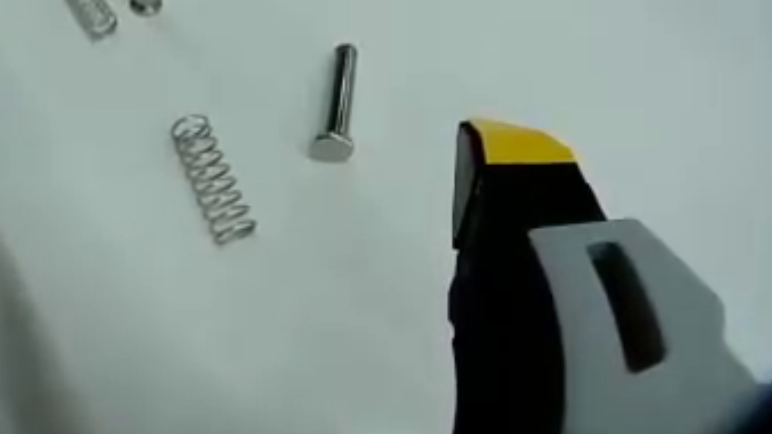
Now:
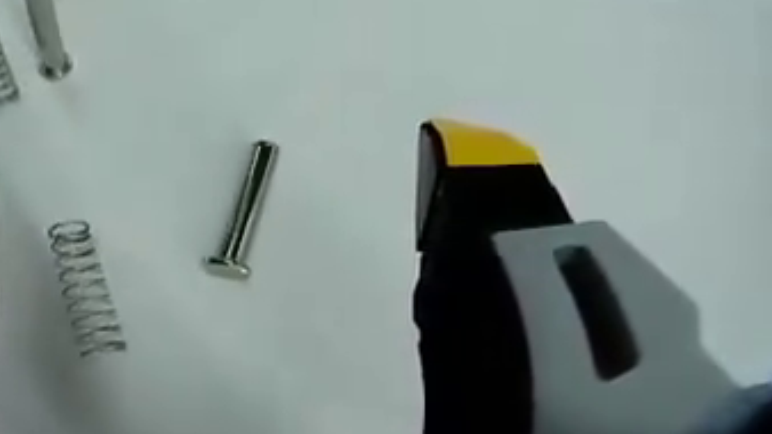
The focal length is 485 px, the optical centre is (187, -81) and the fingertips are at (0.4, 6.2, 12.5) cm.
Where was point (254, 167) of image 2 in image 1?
[341, 64]
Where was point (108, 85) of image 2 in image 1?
[194, 20]
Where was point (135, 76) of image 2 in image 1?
[220, 7]
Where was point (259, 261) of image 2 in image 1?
[357, 140]
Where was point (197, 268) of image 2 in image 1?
[301, 154]
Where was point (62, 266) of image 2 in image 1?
[188, 158]
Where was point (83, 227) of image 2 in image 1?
[203, 121]
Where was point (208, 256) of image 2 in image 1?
[315, 136]
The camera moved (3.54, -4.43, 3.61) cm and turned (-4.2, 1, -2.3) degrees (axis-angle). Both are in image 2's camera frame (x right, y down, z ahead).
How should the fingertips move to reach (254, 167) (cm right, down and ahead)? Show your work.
Same point in image 1: (341, 64)
Lens distortion: too large to triangulate
Depth: about 17.3 cm
Right of the camera: about 2.7 cm
Down from the camera: about 9.8 cm
Offset = (right, down, depth) - fingertips = (2.7, 9.8, 17.3) - (0.4, 6.2, 12.5) = (2.3, 3.6, 4.8) cm
Is that point where the fingertips would close? no
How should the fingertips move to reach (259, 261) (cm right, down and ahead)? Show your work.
Same point in image 1: (357, 140)
Lens distortion: too large to triangulate
Depth: about 14.3 cm
Right of the camera: about 2.6 cm
Down from the camera: about 12.5 cm
Offset = (right, down, depth) - fingertips = (2.6, 12.5, 14.3) - (0.4, 6.2, 12.5) = (2.2, 6.3, 1.8) cm
Is that point where the fingertips would close? no
